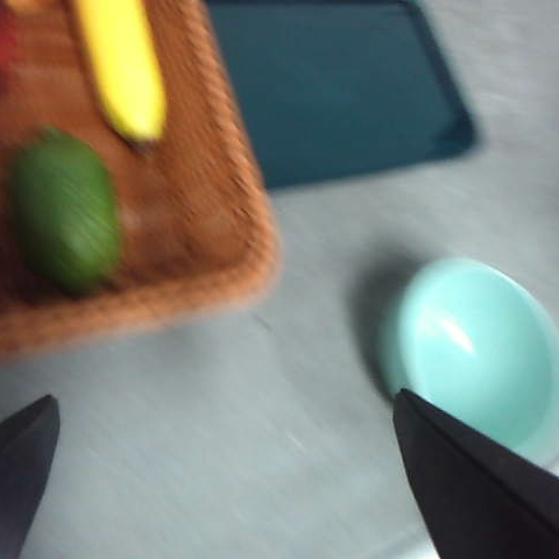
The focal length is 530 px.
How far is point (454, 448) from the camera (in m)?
0.09
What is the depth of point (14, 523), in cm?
10.2
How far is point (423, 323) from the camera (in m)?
0.38
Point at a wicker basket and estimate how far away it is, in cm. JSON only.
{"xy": [232, 250], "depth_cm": 29.9}
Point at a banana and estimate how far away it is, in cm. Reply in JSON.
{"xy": [124, 64], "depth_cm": 31.1}
